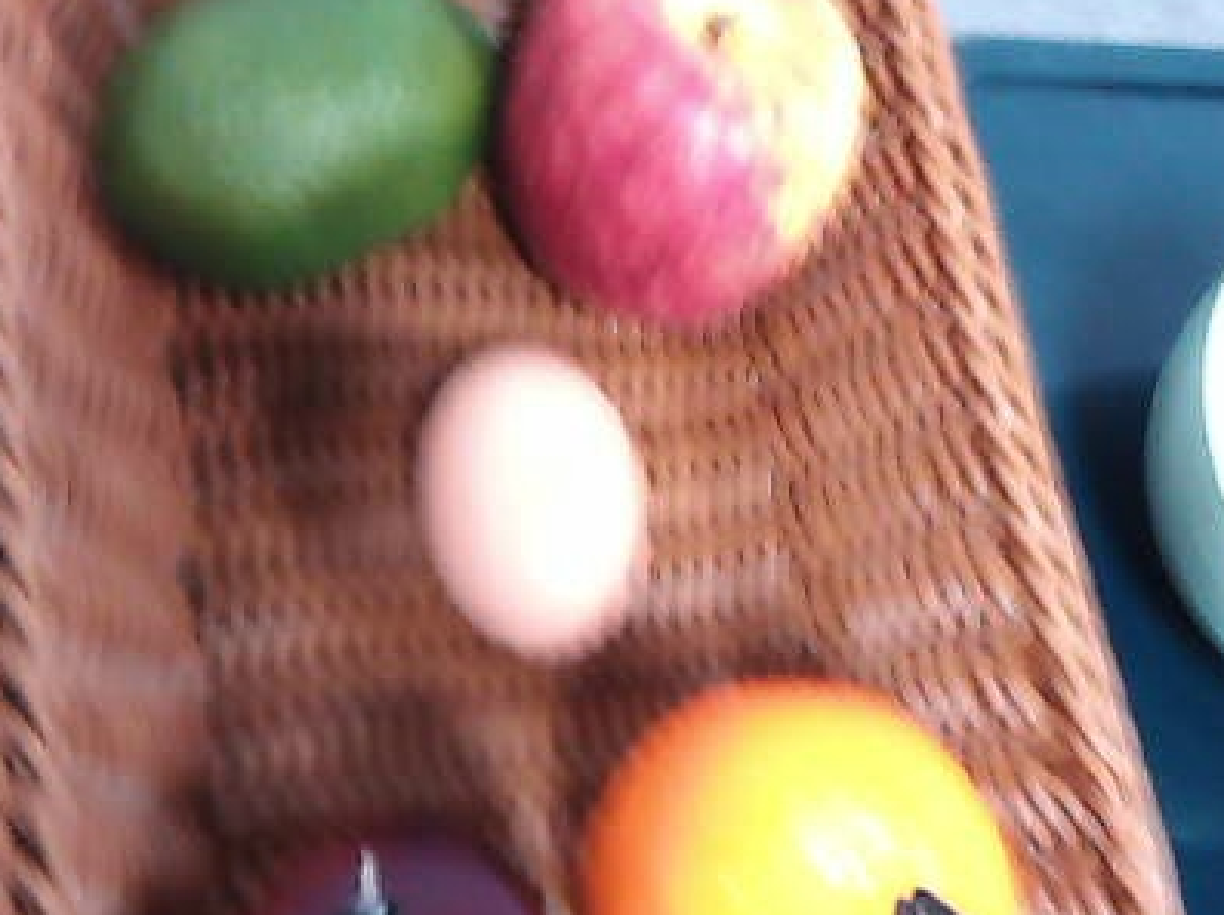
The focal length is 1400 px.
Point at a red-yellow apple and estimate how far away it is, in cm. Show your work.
Position in the image: (682, 115)
Opposite edges: (515, 37), (838, 198)
Size in the image = sqrt((838 - 515)^2 + (198 - 37)^2) = 361 px
Physical size ≈ 7.0 cm
Distance from the camera = focal length * physical size / size in the image = 1400 * 7.0 / 361 = 27.1 cm
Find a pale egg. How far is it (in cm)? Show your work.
Position in the image: (531, 503)
Opposite edges: (531, 349), (531, 657)
Size in the image = 657 - 349 = 308 px
Physical size ≈ 6.0 cm
Distance from the camera = focal length * physical size / size in the image = 1400 * 6.0 / 308 = 27.3 cm
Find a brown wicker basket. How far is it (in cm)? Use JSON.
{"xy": [38, 482], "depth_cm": 22.1}
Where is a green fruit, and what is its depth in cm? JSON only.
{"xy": [288, 115], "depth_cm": 24.9}
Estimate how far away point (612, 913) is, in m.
0.24
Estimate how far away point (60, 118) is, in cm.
25.5
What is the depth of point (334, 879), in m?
0.22
